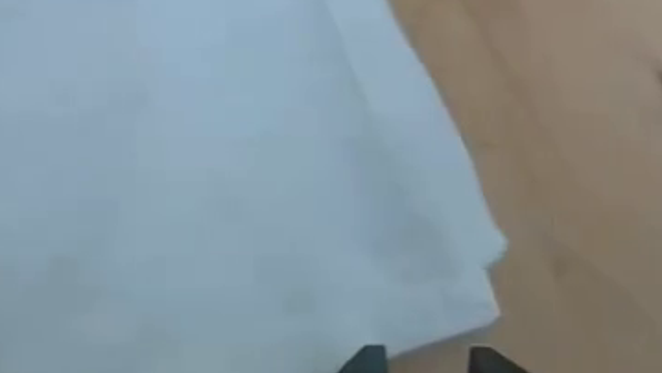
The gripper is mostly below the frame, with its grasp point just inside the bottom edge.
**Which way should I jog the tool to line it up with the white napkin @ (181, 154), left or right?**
Left, as far as I can tell.

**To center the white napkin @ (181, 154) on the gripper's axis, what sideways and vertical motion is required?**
The gripper should go 5.6 cm left and 3.0 cm up.

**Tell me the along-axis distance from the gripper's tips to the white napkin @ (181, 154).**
4.5 cm forward.

